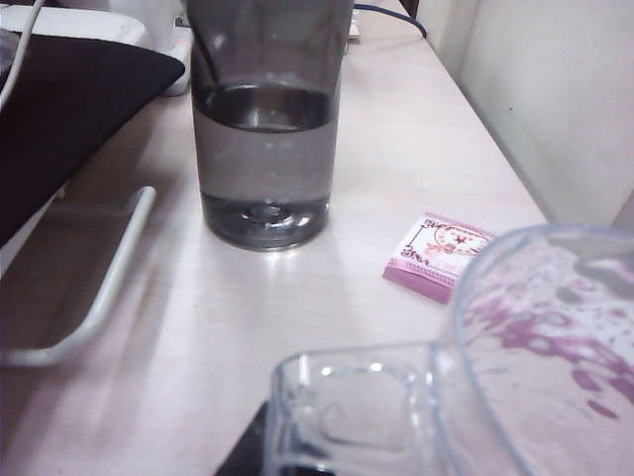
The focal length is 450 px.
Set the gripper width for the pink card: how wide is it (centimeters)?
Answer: about 3.5 cm
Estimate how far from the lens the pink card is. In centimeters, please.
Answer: about 22.1 cm
